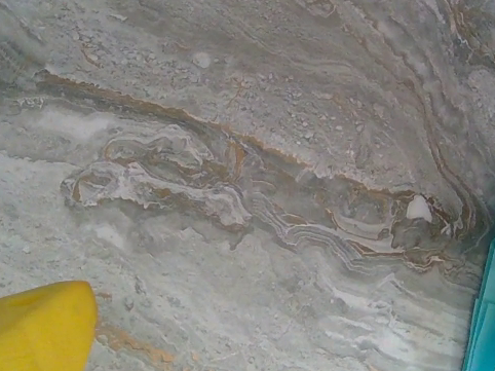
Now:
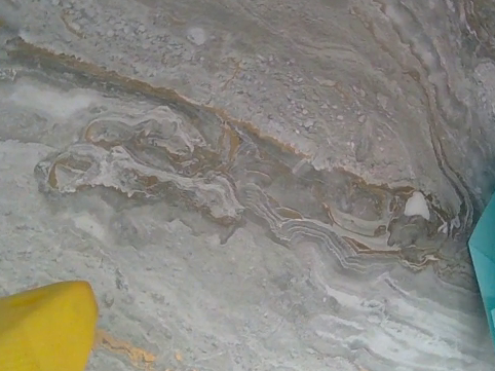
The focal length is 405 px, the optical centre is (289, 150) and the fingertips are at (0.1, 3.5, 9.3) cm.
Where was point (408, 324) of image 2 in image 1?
[417, 324]
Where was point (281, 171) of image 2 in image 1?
[285, 180]
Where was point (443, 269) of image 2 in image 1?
[448, 270]
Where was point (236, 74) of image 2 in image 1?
[239, 92]
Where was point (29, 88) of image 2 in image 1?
[54, 114]
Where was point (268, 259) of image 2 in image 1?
[276, 263]
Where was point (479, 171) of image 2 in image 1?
[479, 173]
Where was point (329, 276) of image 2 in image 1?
[335, 279]
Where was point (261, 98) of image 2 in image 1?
[263, 113]
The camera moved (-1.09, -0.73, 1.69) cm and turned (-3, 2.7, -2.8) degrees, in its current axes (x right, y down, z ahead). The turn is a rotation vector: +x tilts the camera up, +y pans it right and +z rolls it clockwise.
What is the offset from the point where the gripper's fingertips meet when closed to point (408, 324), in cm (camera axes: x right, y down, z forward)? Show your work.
Same point in image 1: (417, 324)
Lens distortion: small
Corrected for the turn = (417, 324) rotated by (3, -2.7, 2.8) degrees = (386, 303)
Disparity in x = 386 - 408 = -22 px
Pixels from centre = 386 - 289 = 97 px
Depth = (focal length · move right - pixels from centre · move ahead) / disparity = (405 · (-1.09) - 97 · 1.69) / (-22) = (-441.45 - 163.93) / (-22) = -605.38 / (-22) = 27.5 cm
Right of the camera = (x - centre x) · depth / focal length = (408 - 289) · 27.5 / 405 = 8.1 cm
Down from the camera = (y - centre y) · depth / focal length = (324 - 150) · 27.5 / 405 = 11.8 cm
Offset = (right, down, depth) - fingertips = (8.1, 11.8, 27.5) - (0.1, 3.5, 9.3) = (8.0, 8.3, 18.2) cm
Would the fingertips close on that exact spot? no
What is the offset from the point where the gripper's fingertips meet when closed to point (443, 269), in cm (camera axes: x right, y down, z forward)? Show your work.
Same point in image 1: (448, 270)
Lens distortion: small
Corrected for the turn = (448, 270) rotated by (3, -2.7, 2.8) degrees = (419, 252)
Disparity in x = 419 - 443 = -24 px
Pixels from centre = 419 - 289 = 130 px
Depth = (focal length · move right - pixels from centre · move ahead) / disparity = (405 · (-1.09) - 130 · 1.69) / (-24) = (-441.45 - 219.7) / (-24) = -661.15 / (-24) = 27.5 cm
Right of the camera = (x - centre x) · depth / focal length = (443 - 289) · 27.5 / 405 = 10.5 cm
Down from the camera = (y - centre y) · depth / focal length = (269 - 150) · 27.5 / 405 = 8.1 cm
Offset = (right, down, depth) - fingertips = (10.5, 8.1, 27.5) - (0.1, 3.5, 9.3) = (10.4, 4.6, 18.2) cm
Would the fingertips close on that exact spot? no
